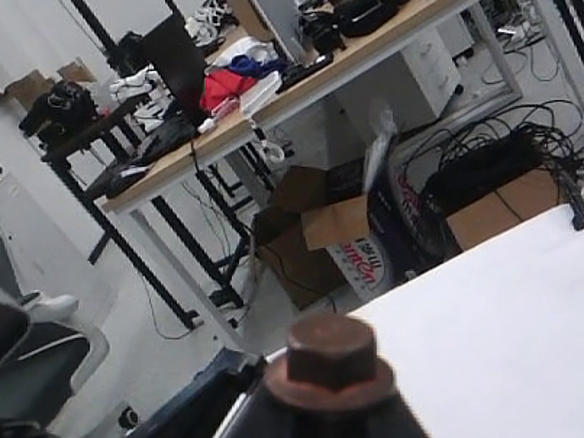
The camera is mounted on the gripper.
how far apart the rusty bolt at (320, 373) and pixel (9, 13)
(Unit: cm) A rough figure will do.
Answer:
~549cm
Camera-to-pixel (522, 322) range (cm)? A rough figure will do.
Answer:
~55cm
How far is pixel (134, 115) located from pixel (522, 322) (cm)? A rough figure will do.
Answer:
~211cm
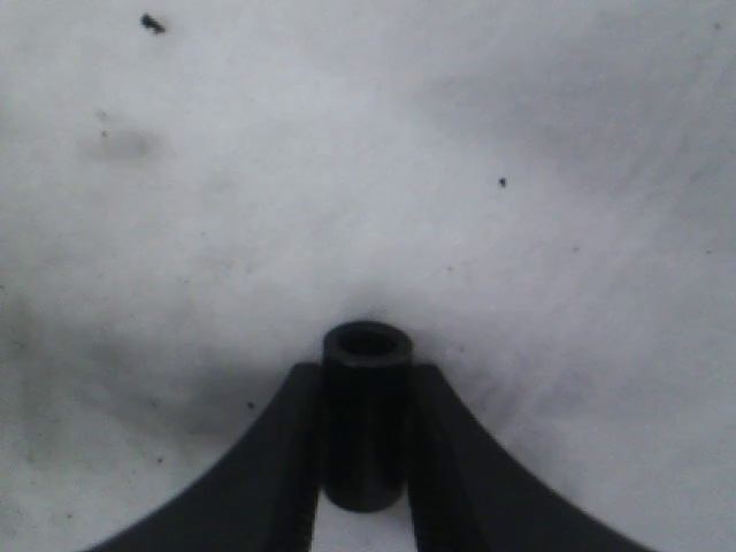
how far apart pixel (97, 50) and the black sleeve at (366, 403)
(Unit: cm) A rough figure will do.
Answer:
~8cm
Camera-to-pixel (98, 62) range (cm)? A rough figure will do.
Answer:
~11cm
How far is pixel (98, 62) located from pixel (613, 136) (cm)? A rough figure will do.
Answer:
~10cm
